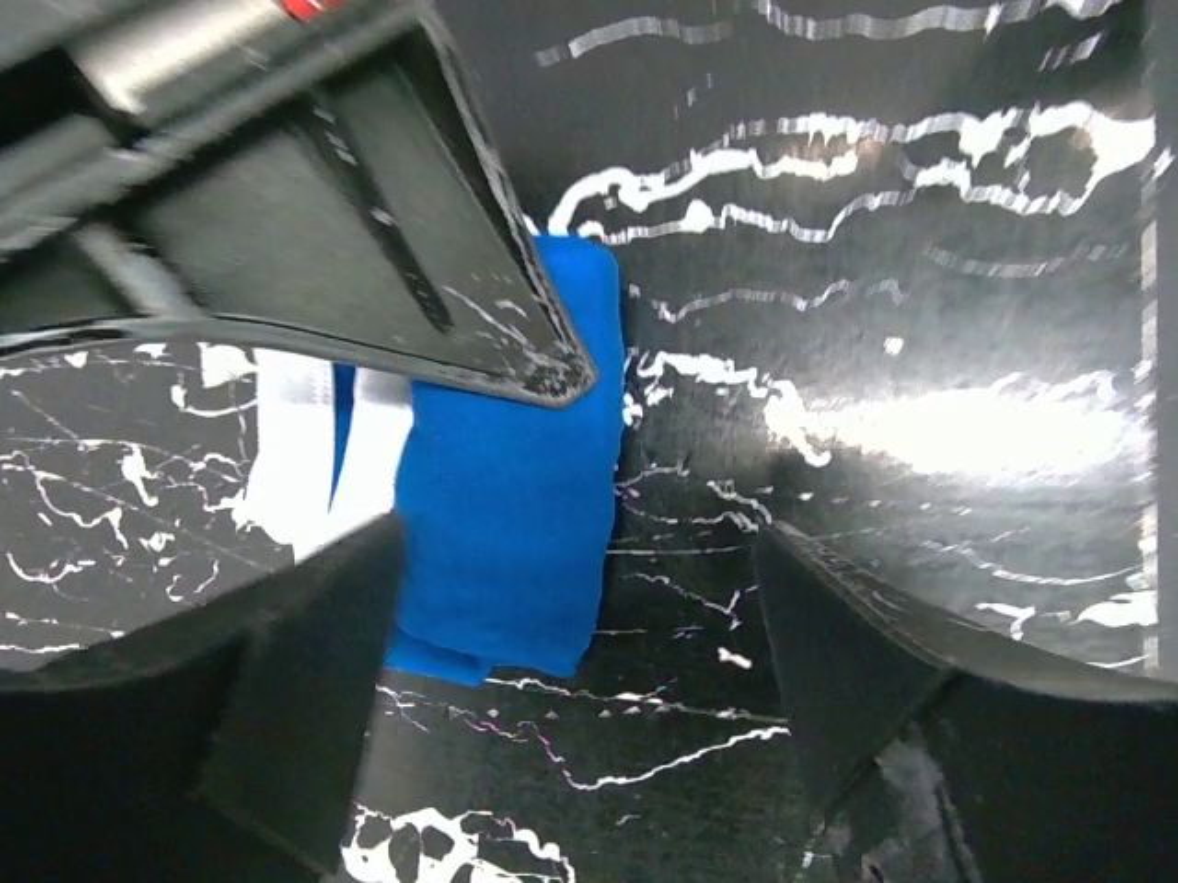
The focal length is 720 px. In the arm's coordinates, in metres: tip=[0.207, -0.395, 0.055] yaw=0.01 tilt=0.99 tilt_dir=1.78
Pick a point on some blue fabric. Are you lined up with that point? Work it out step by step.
Blue fabric: at (505, 482)
Going straight down, the gripper lands at: (629, 536)
Offset right in the image ≈ -0.023 m
Offset up in the image ≈ 0.013 m
Image right, in the arm's axes = (cos(yaw), sin(yaw)) = (cos(0.01), sin(0.01)) = (1.000, 0.010)
Image up, in the arm's axes = (-sin(yaw), cos(yaw)) = (-0.010, 1.000)
Move = offset right * image right + offset up * image up = -0.023 * (1.000, 0.010) + 0.013 * (-0.010, 1.000) = (-0.023, 0.013) m
New position = tip + move = (0.207, -0.395) + (-0.023, 0.013) = (0.184, -0.382) m
Distance to move = sqrt((-0.023)^2 + 0.013^2) = 0.026 m
Lined up (within 0.02 m)? 0.026 >= 0.02, so no
